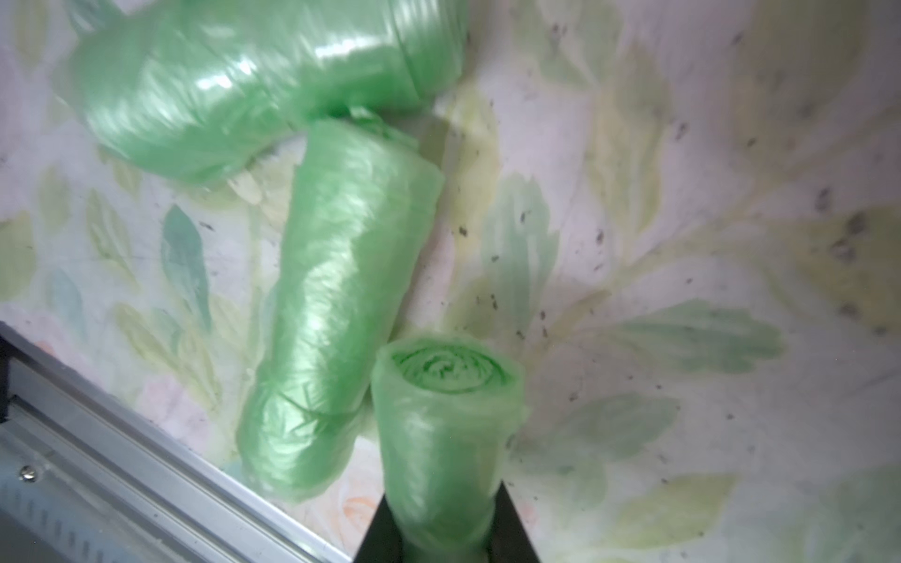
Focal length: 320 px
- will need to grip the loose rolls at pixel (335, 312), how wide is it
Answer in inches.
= 1.3
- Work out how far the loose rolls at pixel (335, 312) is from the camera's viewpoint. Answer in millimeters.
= 84
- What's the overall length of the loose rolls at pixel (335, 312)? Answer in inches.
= 4.3
